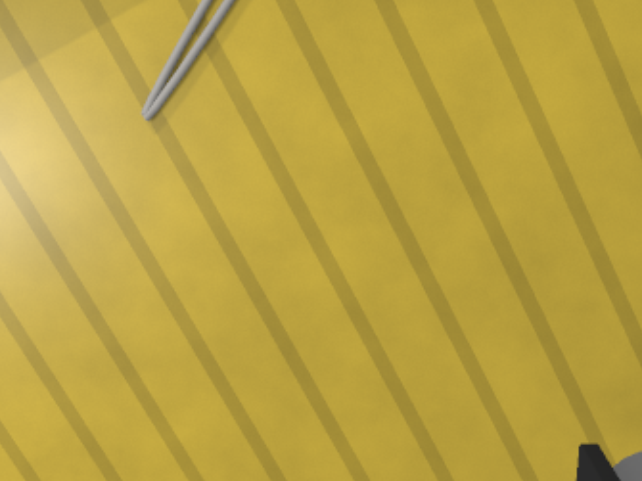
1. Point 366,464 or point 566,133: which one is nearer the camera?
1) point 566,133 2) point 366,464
1)
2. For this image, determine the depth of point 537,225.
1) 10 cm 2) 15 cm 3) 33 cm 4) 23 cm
3)
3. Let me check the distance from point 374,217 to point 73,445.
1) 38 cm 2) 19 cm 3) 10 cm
2)
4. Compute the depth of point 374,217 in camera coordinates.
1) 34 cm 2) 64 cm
1)
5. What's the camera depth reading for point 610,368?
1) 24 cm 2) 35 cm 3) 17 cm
2)
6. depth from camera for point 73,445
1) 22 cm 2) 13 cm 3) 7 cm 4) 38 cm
4)
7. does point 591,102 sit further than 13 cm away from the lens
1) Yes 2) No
1)
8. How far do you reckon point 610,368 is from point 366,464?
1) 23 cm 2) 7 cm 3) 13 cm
3)
